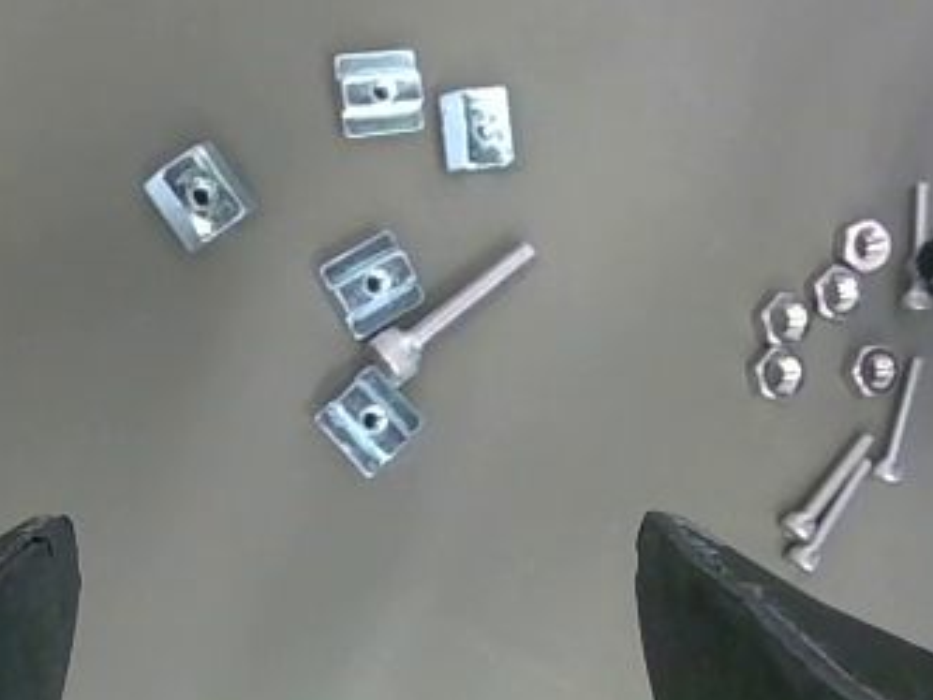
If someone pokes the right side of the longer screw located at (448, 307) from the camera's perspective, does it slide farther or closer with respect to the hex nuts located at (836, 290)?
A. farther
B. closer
A
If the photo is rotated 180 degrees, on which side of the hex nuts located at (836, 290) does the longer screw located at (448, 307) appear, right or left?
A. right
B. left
A
